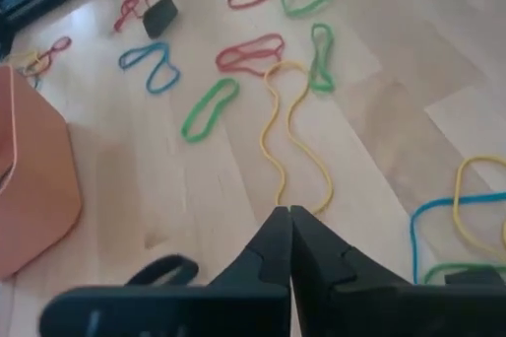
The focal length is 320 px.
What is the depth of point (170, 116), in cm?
32.0
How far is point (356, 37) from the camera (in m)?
0.280
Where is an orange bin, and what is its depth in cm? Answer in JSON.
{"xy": [10, 185], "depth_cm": 24.2}
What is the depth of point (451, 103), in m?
0.219
